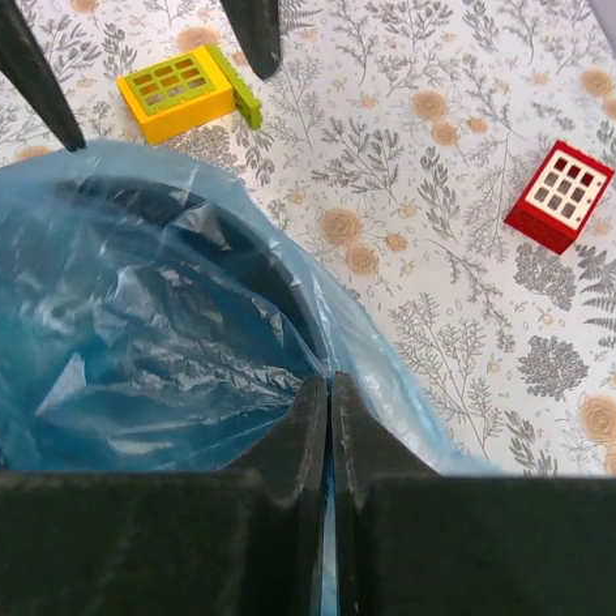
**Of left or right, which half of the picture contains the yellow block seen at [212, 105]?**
left

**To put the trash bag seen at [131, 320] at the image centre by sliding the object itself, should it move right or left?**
right

